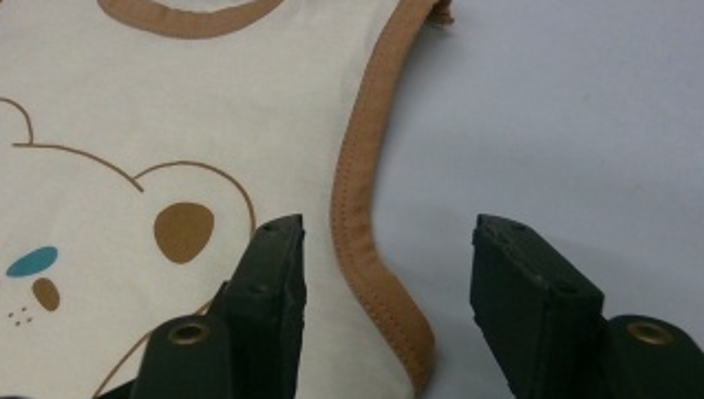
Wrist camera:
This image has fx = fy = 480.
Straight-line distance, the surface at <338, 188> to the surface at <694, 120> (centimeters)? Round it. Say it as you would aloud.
eleven centimetres

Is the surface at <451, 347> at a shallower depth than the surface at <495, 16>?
yes

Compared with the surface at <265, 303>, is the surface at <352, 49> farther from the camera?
yes

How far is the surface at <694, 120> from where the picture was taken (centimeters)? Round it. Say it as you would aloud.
fifteen centimetres

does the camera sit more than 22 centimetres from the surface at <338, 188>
no

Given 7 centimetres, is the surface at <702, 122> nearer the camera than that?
no

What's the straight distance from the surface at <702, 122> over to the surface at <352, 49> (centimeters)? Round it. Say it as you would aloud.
eleven centimetres

